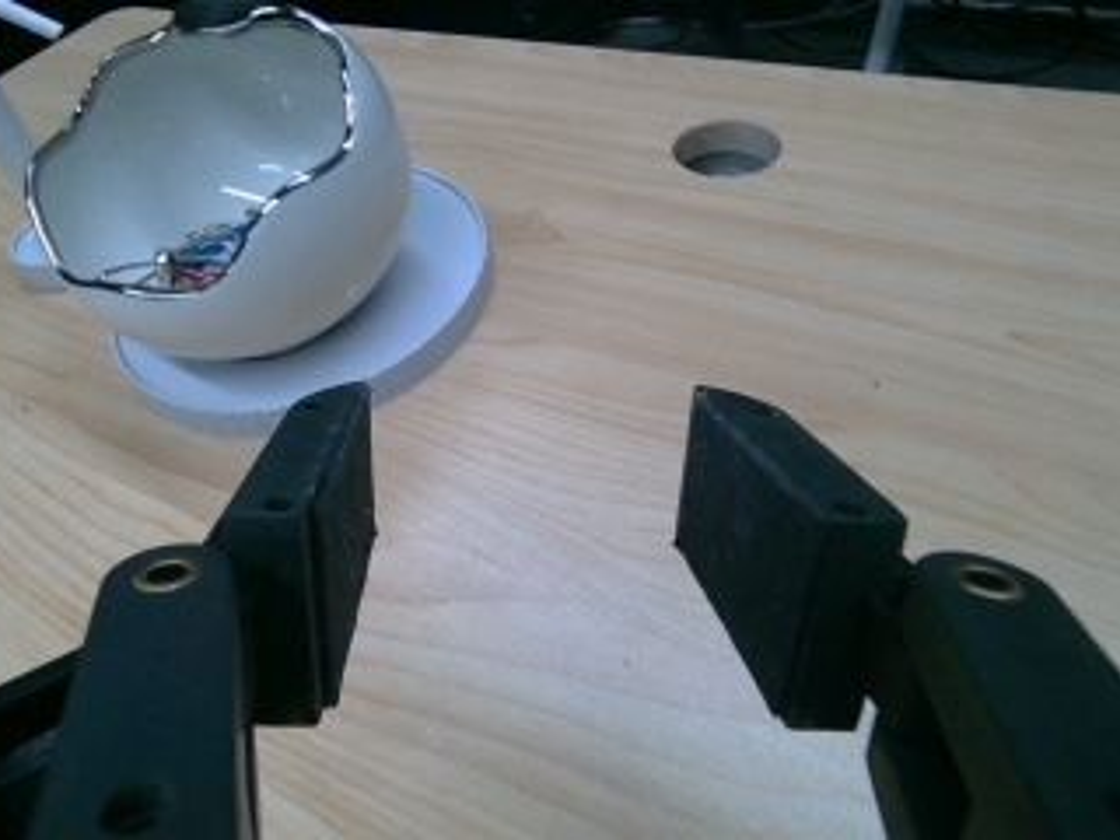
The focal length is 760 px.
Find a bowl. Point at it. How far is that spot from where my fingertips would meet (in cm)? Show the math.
Where the fingertips would meet: pixel (527, 463), depth ≈ 11.2 cm
Bowl: pixel (218, 180), depth ≈ 32.1 cm
Ahead = object depth - fingertip depth = 32.1 - 11.2 = 20.9 cm
Right of the fingertips ≈ -11.4 cm
Down from the fingertips ≈ -10.8 cm
Distance = √(ahead² + right² + down²) = √(20.9² + (-11.4)² + (-10.8)²) = 26.1 cm
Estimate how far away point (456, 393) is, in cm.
28.8
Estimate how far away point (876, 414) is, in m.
0.251
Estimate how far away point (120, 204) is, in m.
0.304
